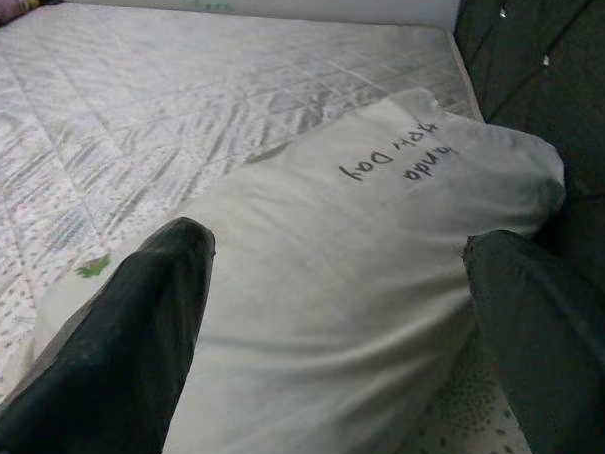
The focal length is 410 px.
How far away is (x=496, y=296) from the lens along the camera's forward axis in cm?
8.8

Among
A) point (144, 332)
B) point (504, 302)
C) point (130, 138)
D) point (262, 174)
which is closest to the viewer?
point (144, 332)

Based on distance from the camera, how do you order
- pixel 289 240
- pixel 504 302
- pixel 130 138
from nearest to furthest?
pixel 504 302
pixel 289 240
pixel 130 138

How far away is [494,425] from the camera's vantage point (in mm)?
392

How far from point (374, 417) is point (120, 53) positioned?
1107 millimetres

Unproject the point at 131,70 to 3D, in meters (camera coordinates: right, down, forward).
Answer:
(-0.415, -0.380, 0.984)

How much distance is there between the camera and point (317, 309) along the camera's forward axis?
30.5 cm

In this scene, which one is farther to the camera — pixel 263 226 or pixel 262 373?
pixel 263 226

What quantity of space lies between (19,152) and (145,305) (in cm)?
83.9

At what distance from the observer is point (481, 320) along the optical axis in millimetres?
97

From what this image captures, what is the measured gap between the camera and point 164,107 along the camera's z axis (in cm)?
85.5

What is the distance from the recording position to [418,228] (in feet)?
1.184

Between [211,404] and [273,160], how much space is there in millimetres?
284

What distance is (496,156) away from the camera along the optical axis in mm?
450

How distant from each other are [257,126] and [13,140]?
454 mm

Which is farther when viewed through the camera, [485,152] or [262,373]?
[485,152]

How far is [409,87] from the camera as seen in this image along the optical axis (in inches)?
36.61

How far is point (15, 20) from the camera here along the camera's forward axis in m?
1.233

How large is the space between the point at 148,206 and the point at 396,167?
15.71 inches

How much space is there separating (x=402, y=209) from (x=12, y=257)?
52.2 cm

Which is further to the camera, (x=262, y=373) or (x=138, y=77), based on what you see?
(x=138, y=77)

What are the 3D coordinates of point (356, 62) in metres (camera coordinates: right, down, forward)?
(0.139, -0.421, 1.029)

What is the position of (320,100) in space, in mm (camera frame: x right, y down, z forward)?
(41, -277, 885)
